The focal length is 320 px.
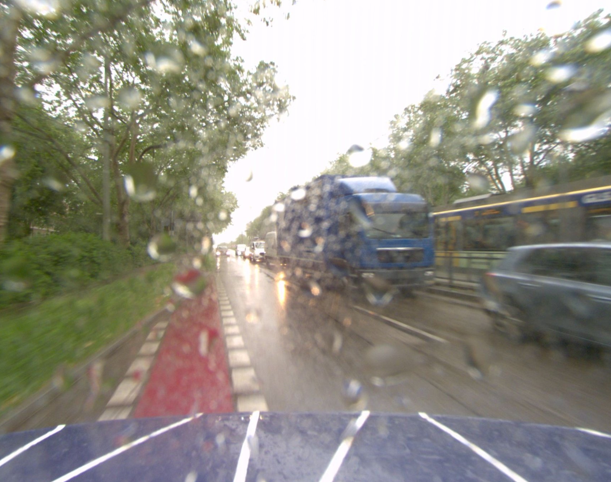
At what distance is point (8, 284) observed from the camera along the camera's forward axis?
268 inches

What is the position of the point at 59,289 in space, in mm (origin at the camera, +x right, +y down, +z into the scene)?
(-8008, 1563, 9403)

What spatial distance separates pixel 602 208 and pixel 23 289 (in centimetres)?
1530

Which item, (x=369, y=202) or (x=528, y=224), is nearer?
(x=369, y=202)

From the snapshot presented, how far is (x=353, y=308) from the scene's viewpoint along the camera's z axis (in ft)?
28.3

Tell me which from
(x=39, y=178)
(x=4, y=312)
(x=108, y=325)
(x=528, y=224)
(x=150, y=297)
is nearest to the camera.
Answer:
(x=108, y=325)

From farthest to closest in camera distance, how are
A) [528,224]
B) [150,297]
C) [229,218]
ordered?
[229,218] > [528,224] > [150,297]

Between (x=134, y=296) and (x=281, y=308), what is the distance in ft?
13.2

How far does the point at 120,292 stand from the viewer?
7.96m

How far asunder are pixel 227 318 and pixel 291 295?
3.72m

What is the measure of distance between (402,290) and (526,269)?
3.80 meters

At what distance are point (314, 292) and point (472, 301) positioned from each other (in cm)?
458

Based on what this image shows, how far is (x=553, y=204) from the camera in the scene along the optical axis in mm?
10991

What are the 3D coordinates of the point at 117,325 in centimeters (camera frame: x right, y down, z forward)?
(-355, 160, 560)

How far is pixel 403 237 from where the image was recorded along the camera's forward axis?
929 centimetres

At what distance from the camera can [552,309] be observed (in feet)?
15.6

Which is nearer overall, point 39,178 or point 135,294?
point 135,294

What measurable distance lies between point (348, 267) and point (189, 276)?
10419 millimetres

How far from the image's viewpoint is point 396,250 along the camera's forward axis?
29.6ft

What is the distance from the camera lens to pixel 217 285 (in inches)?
521

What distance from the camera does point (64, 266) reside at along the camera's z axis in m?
9.51

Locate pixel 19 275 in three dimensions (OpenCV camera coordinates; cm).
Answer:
(-734, 89, 728)

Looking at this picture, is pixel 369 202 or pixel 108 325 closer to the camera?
pixel 108 325
